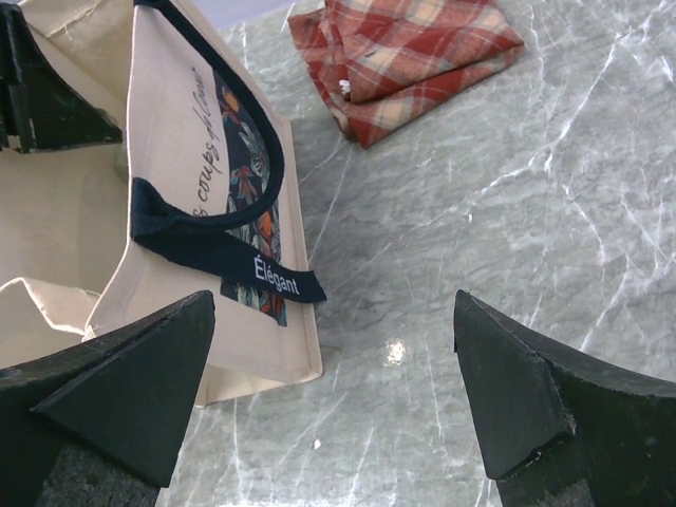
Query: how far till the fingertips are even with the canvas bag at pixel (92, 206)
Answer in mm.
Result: 207 mm
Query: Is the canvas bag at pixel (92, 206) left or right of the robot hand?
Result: left
